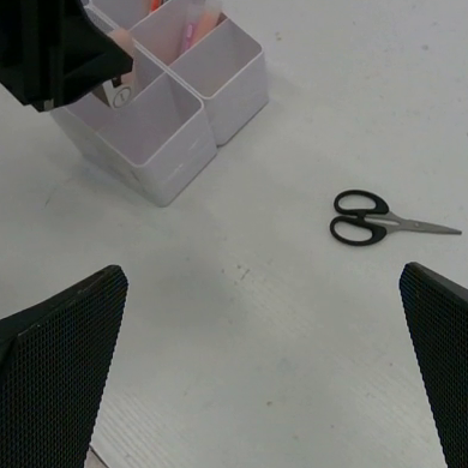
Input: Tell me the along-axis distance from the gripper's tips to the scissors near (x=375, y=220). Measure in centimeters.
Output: 19.2 cm
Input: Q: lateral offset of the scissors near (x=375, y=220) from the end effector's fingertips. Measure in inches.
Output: Right 4.0 in
